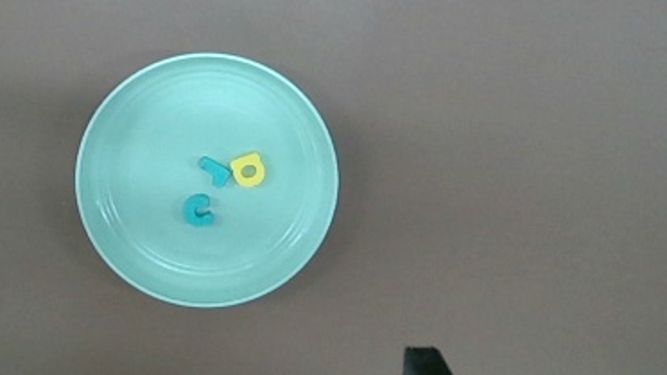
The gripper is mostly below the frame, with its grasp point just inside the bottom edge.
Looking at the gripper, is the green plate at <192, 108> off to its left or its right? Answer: Left.
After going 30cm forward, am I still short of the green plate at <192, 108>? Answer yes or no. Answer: Yes.
